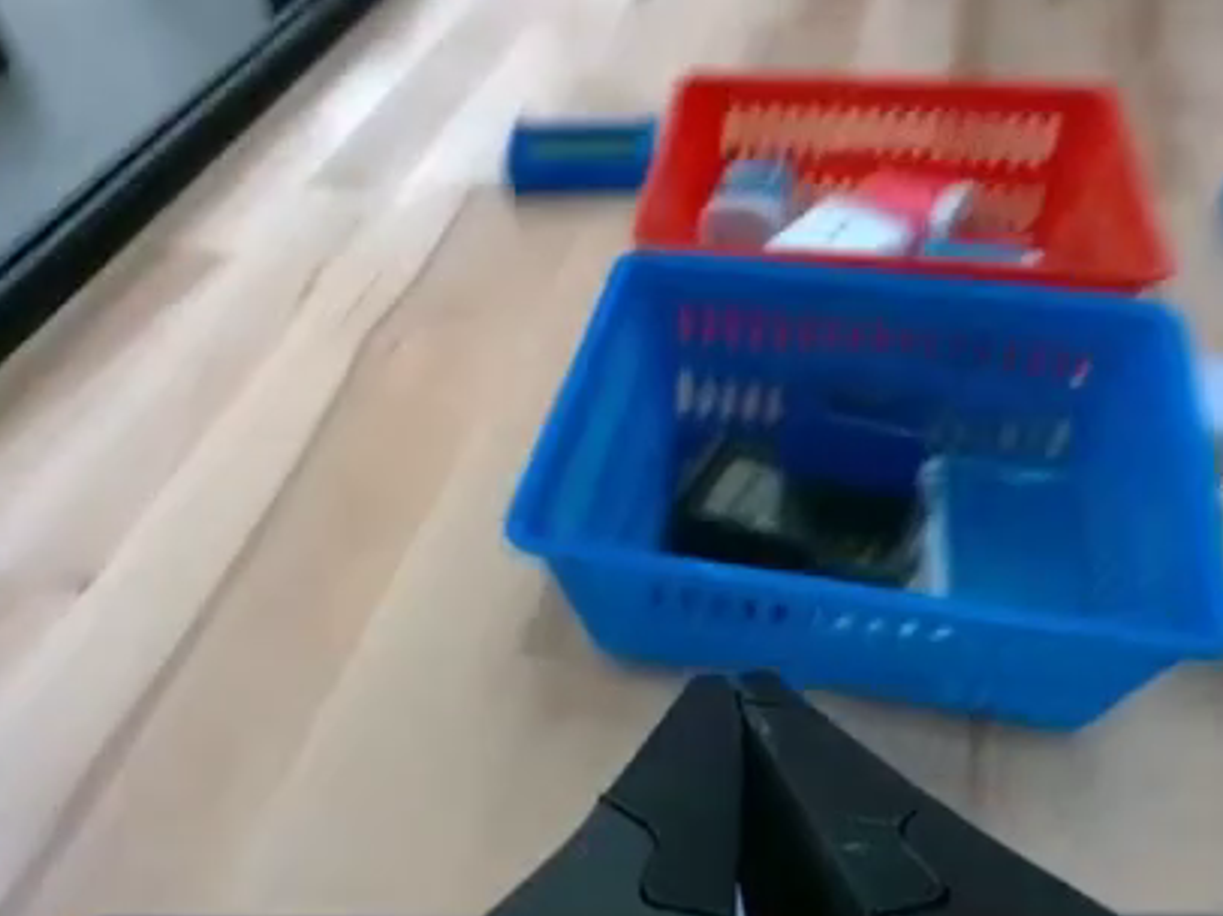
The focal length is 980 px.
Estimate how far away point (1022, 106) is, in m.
0.34
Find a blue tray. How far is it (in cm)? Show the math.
Location: (881, 631)
Opposite edges: (535, 453), (1221, 527)
Apparent size = sqrt((1221 - 535)^2 + (527 - 453)^2) = 690 px
Real size ≈ 15.2 cm
Distance = focal length * real size / apparent size = 980 * 15.2 / 690 = 21.6 cm
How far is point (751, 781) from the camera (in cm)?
8.2
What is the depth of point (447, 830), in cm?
23.2
